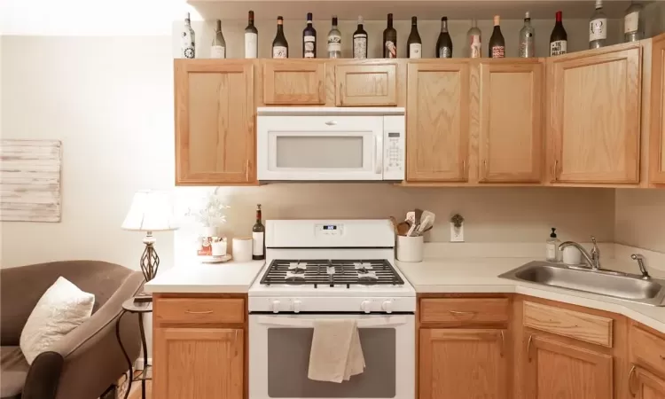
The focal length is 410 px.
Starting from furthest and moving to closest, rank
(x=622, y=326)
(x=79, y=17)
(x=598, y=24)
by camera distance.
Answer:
1. (x=79, y=17)
2. (x=598, y=24)
3. (x=622, y=326)

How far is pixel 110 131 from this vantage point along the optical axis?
2797 mm

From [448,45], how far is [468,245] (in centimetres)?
119

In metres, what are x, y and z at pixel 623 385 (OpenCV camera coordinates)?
(1.16, 0.74, 1.63)

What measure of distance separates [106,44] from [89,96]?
0.37m

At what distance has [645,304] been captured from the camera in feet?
5.25

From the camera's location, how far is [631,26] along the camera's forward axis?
204 cm

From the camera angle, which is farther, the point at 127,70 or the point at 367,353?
the point at 127,70

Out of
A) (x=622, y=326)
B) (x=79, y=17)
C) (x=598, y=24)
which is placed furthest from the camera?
(x=79, y=17)

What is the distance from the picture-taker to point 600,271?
2121 mm

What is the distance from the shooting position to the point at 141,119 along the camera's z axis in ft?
9.13

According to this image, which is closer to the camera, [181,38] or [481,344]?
[481,344]

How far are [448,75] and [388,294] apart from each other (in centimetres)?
120

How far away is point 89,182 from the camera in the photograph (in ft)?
9.22

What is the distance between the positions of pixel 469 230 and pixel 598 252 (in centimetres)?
68

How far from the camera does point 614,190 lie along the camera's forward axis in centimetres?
252

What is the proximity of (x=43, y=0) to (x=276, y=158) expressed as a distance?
6.17 ft

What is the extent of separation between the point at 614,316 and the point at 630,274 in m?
0.55

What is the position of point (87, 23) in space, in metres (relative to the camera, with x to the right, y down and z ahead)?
(-1.66, -1.19, 2.78)

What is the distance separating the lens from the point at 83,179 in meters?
2.81

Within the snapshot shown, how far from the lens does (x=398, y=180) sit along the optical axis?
219 cm

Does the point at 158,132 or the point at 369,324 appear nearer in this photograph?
the point at 369,324

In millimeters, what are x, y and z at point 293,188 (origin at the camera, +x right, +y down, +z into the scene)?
(-246, -69, 2551)
